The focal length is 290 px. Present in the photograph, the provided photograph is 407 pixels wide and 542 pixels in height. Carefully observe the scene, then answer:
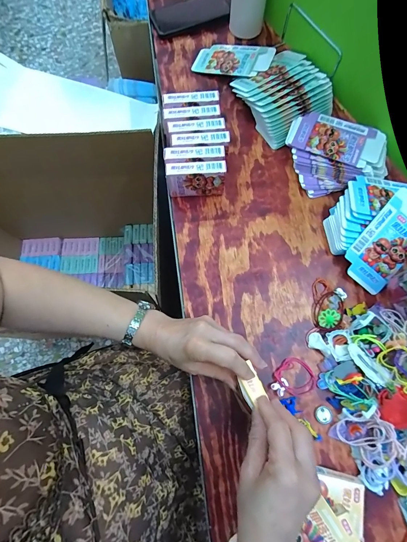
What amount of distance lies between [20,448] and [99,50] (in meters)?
1.71

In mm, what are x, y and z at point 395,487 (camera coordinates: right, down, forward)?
(258, 290, 390)

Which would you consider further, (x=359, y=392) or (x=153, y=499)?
(x=359, y=392)

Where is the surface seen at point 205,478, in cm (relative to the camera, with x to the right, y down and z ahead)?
(0.3, 27.7, 38.8)

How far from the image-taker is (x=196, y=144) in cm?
45.6

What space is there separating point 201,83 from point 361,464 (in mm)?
693

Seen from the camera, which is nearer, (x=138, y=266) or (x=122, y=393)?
(x=122, y=393)

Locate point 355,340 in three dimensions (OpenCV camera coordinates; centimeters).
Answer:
(21.6, 9.9, 41.4)

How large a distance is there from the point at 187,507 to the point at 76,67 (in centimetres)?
172.0

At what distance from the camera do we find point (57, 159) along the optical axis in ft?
1.93

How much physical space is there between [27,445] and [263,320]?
0.33 meters

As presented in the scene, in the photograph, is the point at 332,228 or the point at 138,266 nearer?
the point at 332,228

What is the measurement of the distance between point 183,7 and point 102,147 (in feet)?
1.19

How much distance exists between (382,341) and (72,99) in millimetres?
902

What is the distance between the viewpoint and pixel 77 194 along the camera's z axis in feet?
2.46

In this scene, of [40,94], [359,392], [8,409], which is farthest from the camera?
[40,94]

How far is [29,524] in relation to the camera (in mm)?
170

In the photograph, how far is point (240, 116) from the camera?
0.55 meters

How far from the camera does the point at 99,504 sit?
29.3cm

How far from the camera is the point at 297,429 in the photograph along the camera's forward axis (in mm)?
287

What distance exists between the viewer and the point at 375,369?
0.41 meters

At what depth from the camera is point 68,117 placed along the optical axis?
791 millimetres

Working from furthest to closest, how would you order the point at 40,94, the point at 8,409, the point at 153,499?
the point at 40,94, the point at 153,499, the point at 8,409
